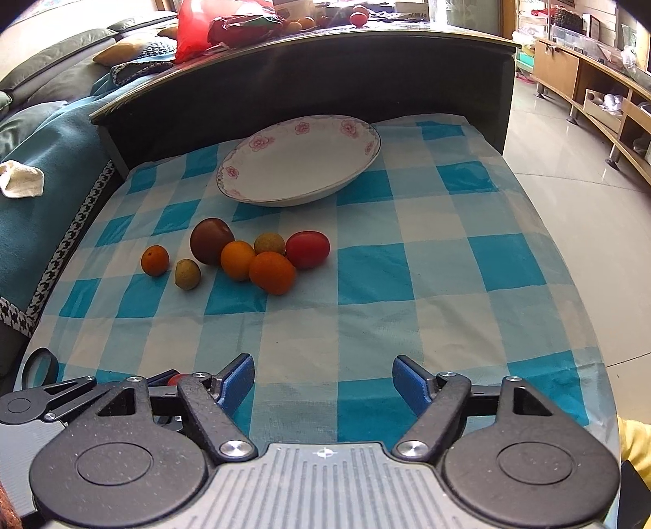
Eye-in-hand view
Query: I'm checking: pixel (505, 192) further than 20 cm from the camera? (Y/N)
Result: Y
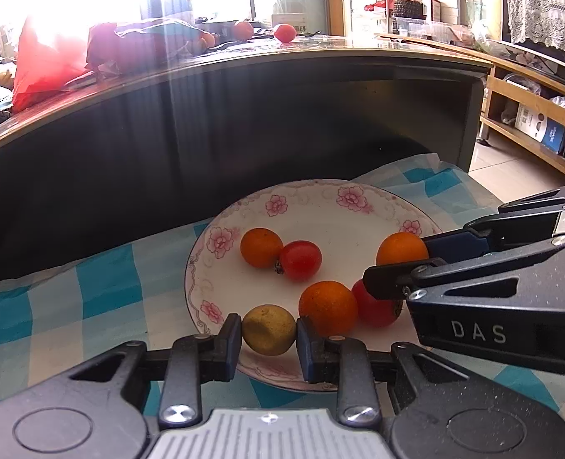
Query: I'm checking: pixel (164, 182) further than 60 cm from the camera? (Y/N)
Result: N
